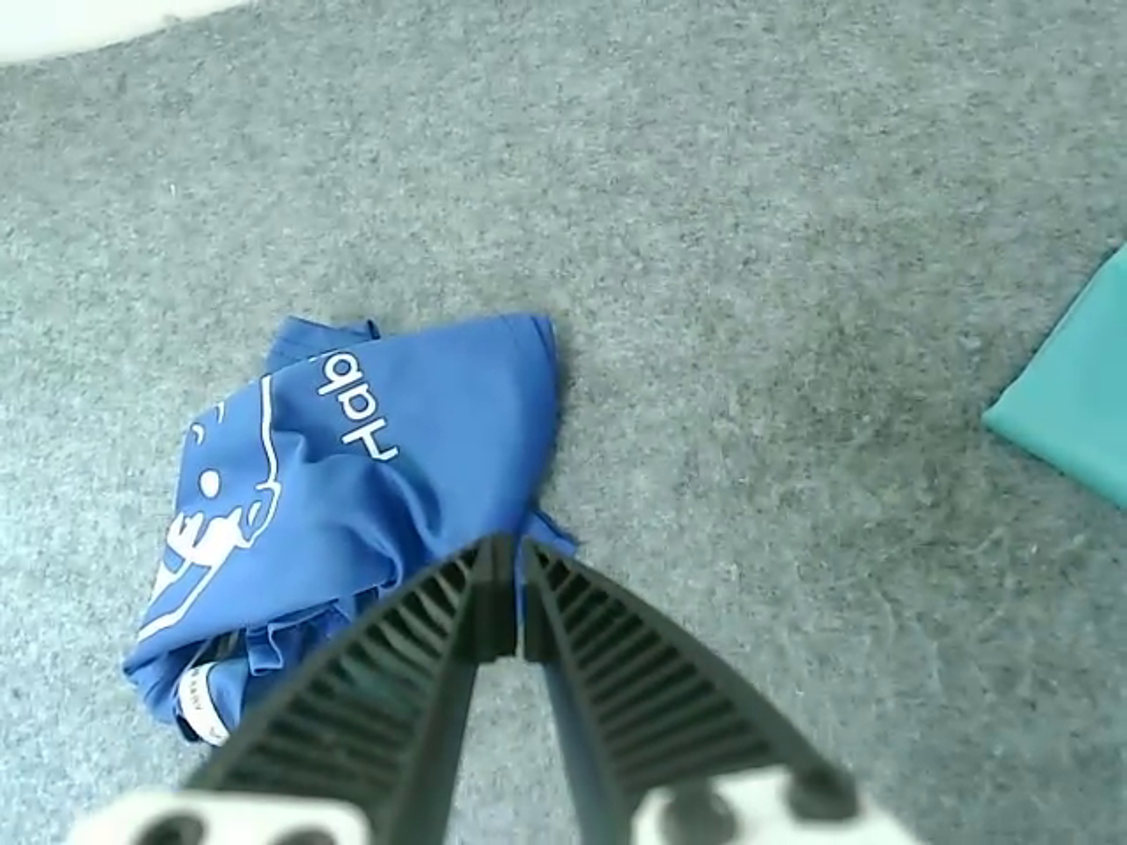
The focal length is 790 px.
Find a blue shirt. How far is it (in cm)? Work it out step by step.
Position in the image: (372, 465)
Edge pixels: (154, 586), (559, 367)
Span in the image = sqrt((559 - 154)^2 + (586 - 367)^2) = 460 px
True span: about 19.2 cm
Distance from the camera = focal length * true span / span in the image = 790 * 19.2 / 460 = 33.0 cm
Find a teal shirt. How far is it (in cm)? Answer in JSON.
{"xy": [1078, 425], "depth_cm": 29.3}
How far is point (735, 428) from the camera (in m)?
0.327
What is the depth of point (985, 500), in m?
0.298
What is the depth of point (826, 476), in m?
0.314
